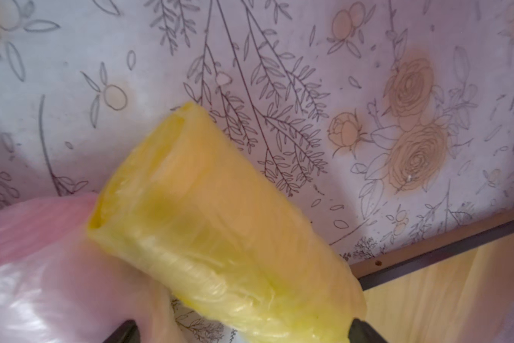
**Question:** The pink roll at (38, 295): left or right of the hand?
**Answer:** left

